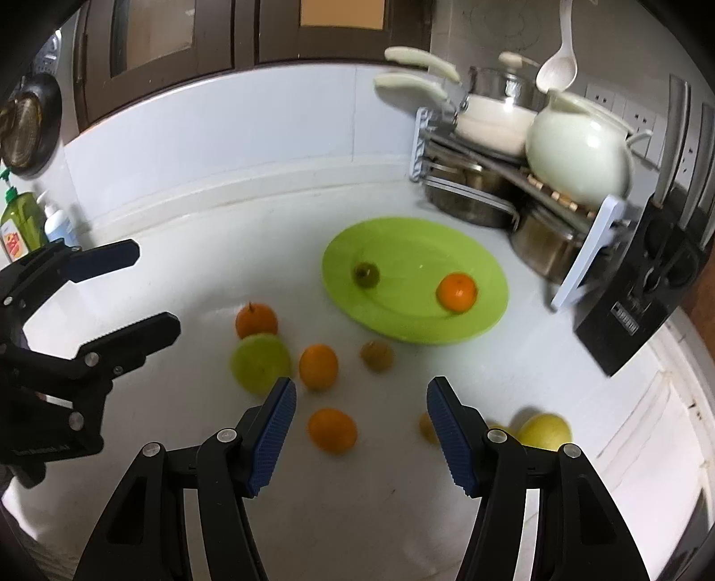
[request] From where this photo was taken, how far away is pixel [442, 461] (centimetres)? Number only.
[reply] 18.2
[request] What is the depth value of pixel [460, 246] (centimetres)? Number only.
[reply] 35.5
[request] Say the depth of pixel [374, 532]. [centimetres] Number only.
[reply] 14.4
